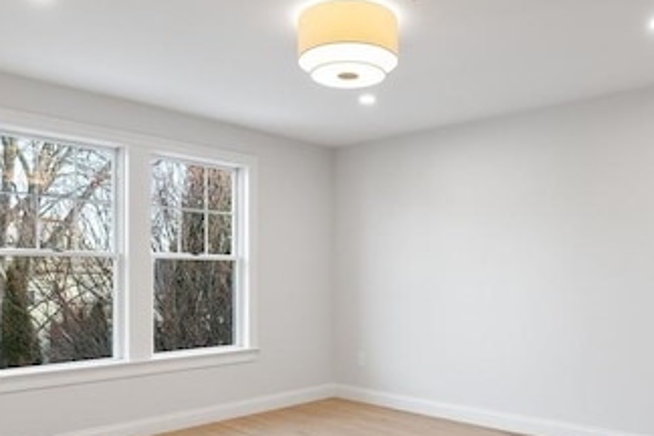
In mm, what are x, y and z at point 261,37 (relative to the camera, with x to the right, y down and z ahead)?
(-347, -975, 3316)

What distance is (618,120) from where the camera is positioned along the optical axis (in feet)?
13.3

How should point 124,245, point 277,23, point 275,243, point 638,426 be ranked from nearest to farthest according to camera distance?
point 277,23, point 638,426, point 124,245, point 275,243

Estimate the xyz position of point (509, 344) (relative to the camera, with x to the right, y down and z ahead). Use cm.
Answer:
(149, 103, 447)

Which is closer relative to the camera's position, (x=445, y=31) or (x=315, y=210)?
(x=445, y=31)

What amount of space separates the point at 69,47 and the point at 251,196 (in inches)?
81.2

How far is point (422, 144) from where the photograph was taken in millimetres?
5258

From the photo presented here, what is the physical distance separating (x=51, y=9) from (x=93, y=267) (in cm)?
196

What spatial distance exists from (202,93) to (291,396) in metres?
2.84

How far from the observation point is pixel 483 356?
15.2 ft

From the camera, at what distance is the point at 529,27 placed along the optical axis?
3.08m

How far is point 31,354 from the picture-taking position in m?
4.01

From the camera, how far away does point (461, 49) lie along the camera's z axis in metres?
3.39

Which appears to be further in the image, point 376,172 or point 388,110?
point 376,172

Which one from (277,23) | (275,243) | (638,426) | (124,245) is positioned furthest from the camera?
(275,243)

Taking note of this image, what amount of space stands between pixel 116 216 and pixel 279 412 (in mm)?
2185

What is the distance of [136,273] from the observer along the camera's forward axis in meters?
4.45

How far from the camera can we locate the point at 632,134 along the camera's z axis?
3979mm

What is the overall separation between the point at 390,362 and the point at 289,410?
104 centimetres

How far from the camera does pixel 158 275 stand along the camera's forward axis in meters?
4.72

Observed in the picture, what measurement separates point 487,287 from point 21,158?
3.59 meters

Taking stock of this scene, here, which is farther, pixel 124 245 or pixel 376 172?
pixel 376 172

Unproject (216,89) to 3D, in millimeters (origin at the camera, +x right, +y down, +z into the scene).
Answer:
(-759, -881, 4232)
